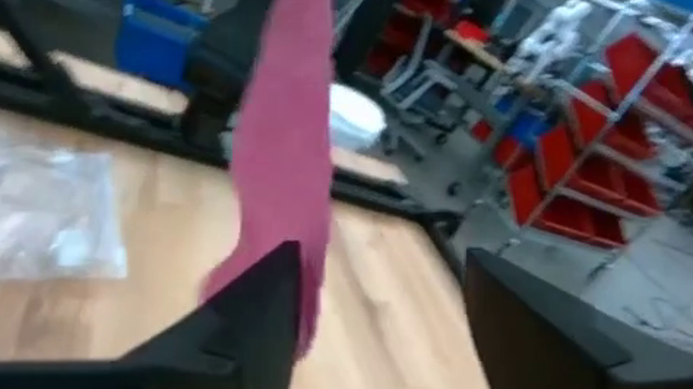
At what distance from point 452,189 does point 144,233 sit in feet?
10.61

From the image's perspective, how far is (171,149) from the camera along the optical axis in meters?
0.55

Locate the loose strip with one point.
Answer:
(279, 107)

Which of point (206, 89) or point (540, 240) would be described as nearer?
point (206, 89)

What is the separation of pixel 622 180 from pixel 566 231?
0.50 m

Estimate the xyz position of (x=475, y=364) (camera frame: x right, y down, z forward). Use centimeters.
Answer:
(14.3, 18.8, 52.8)

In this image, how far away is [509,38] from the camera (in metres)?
3.85

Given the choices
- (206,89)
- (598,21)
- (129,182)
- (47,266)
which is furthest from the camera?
(598,21)

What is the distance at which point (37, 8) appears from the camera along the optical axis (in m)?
2.06

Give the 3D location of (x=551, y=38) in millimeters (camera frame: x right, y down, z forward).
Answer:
(1341, -1018, 3077)

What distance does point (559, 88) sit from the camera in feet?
9.96

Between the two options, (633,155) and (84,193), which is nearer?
(84,193)

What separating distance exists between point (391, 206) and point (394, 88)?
294.4cm

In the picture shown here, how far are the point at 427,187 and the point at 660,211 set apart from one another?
1603 mm

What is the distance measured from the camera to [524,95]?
10.576ft

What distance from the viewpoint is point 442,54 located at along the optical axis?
3914mm

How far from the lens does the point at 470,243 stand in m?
2.98

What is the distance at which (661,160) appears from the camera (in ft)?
10.16
